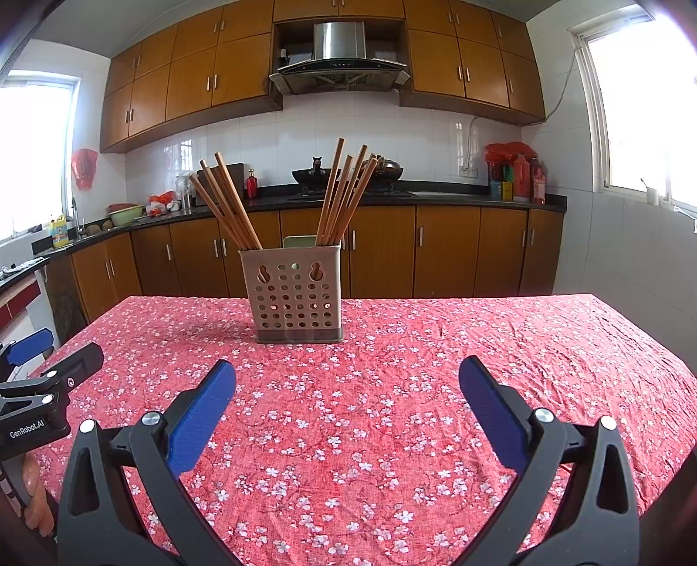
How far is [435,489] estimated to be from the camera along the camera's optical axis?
164mm

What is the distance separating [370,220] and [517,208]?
959 millimetres

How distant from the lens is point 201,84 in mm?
1257

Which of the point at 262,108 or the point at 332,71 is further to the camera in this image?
the point at 262,108

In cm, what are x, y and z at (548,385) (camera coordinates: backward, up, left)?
(-25.3, -13.0, -25.4)

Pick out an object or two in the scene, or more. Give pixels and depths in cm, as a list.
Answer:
- beige perforated utensil holder (296, 293): 35.5 cm
- red floral tablecloth (370, 414): 25.5 cm

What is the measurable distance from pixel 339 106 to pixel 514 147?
55.16 inches

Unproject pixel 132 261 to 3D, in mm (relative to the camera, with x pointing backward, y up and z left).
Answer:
(-1457, 151, 1530)

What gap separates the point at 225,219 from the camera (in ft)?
0.99

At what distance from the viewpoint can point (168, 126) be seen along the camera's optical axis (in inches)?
57.09

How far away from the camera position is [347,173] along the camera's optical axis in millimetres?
277

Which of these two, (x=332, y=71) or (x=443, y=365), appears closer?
(x=443, y=365)

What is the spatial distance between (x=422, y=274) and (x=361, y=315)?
1.19 metres

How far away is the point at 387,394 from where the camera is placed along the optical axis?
0.28 metres

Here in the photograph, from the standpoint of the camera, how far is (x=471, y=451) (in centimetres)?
19.4

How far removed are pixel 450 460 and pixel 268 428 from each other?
0.583 ft

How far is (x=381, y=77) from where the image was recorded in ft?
4.54

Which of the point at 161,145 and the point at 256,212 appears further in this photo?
the point at 161,145
